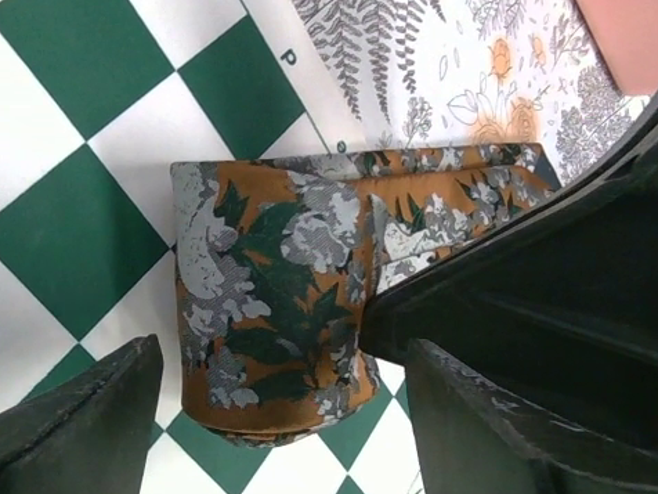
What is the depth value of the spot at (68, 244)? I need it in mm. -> 148 mm from the camera.
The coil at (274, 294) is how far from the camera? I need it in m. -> The coil at (274, 294) sits about 0.139 m away.
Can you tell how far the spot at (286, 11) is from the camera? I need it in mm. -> It's roughly 207 mm from the lens.
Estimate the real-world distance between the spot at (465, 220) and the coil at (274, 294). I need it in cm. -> The distance is about 14.4 cm.
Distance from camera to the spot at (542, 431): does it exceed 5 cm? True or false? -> True
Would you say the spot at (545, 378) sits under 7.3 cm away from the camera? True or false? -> False
